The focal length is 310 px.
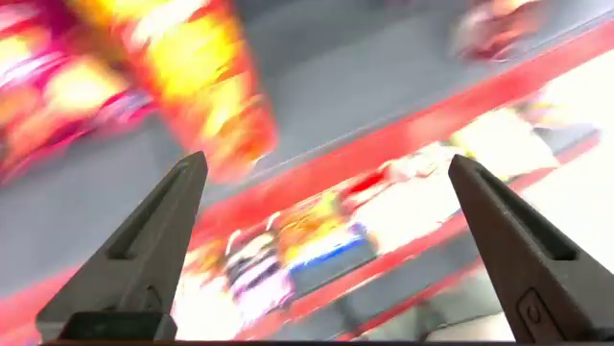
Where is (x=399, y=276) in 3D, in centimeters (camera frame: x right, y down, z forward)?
(31.3, 33.0, 104.7)

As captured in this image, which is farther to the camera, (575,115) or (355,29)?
(575,115)

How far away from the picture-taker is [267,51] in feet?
1.41

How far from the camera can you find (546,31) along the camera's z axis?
1.125ft

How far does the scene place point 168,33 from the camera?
19.1 centimetres

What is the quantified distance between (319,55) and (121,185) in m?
0.28

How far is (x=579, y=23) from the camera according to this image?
0.34 metres

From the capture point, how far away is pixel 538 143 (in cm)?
74.5

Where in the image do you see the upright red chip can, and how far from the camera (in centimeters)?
(200, 86), 22.5 centimeters

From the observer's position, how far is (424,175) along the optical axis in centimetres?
70.6

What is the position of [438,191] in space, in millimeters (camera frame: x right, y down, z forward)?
(298, 30, 699)

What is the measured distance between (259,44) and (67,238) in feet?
1.09

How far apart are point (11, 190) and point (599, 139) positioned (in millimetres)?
1134

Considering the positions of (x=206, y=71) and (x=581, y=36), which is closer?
(x=206, y=71)

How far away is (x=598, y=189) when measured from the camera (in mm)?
1260

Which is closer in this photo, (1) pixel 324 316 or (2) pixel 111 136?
(2) pixel 111 136

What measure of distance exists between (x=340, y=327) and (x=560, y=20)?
0.94 m

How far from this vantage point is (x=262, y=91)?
0.39m
